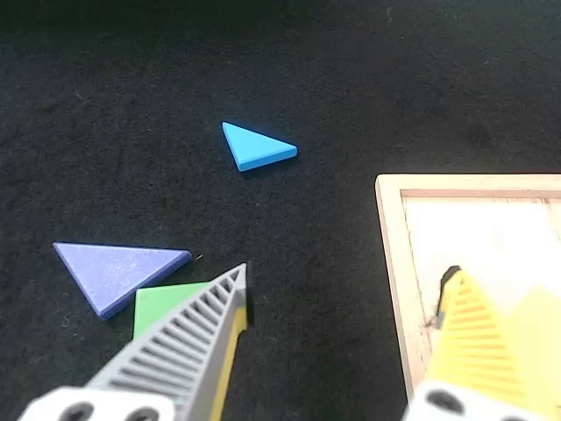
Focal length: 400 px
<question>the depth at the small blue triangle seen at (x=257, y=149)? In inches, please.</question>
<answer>I'd say 8.6 inches.</answer>
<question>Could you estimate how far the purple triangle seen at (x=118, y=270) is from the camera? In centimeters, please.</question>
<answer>About 18.1 centimeters from the camera.</answer>
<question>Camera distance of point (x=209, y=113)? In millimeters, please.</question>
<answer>Roughly 245 millimeters from the viewpoint.</answer>
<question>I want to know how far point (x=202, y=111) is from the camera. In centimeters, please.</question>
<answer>Its depth is about 24.6 centimeters.</answer>
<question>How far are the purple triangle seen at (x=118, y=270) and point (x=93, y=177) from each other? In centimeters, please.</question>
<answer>About 6.6 centimeters apart.</answer>
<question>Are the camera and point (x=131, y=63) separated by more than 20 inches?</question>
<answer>No.</answer>
